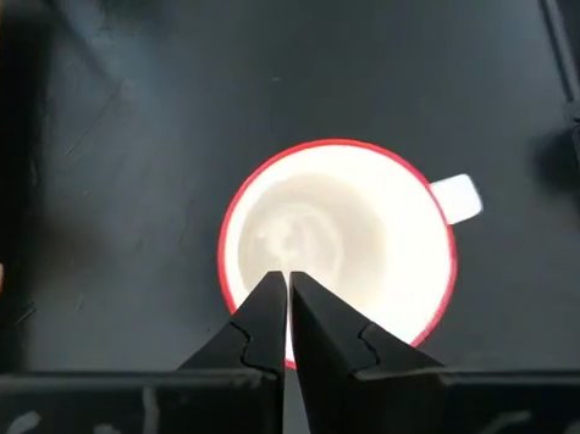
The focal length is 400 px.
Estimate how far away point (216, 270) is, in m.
0.244
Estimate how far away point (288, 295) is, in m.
0.094
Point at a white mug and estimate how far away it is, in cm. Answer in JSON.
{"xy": [329, 231], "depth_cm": 24.1}
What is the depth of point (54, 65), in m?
0.245
